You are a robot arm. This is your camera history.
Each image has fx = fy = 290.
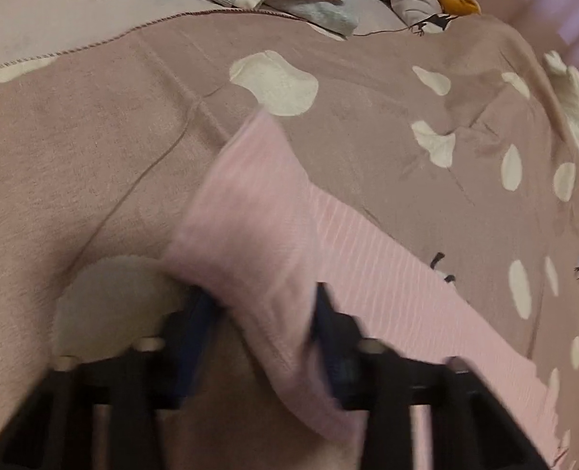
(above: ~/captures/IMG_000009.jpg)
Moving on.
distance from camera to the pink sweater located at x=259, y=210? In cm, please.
11.4
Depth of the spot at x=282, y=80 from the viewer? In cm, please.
18.9
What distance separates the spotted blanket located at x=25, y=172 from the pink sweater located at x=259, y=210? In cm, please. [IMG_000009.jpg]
11.1
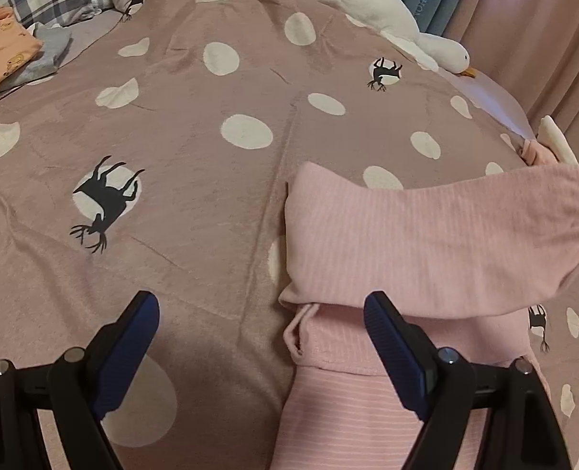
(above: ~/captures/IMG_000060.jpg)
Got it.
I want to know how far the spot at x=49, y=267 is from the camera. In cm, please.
17.4
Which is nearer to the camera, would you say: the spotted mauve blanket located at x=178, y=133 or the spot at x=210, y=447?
spot at x=210, y=447
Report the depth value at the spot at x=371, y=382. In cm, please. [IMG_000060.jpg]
21.0
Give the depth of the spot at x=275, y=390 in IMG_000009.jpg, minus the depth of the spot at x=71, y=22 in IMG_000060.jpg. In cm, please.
-31.5
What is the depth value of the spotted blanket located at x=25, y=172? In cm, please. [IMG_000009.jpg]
9.0
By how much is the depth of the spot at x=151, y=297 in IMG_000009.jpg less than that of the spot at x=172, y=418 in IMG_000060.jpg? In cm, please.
5.0
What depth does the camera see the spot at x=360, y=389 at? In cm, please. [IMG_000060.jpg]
20.4
